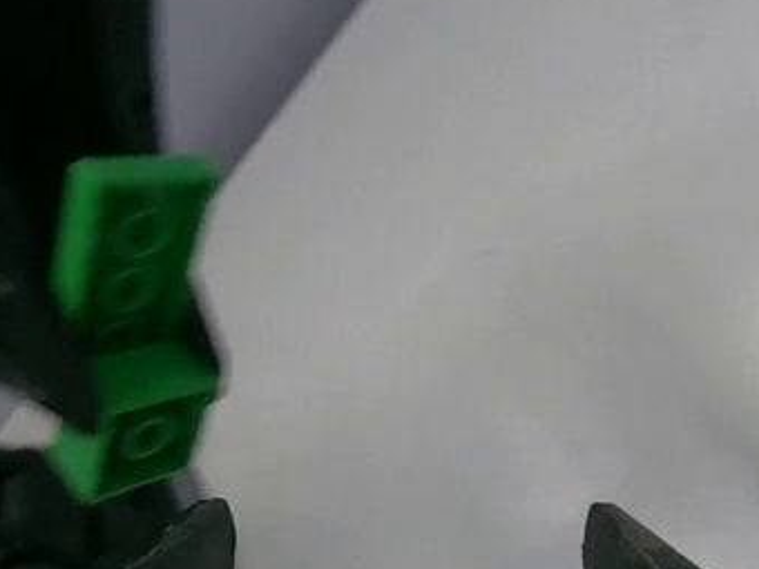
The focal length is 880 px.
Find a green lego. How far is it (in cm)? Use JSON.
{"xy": [135, 210], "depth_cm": 19.7}
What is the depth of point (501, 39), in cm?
58.5
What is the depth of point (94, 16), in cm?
22.6
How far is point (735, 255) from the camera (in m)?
0.426
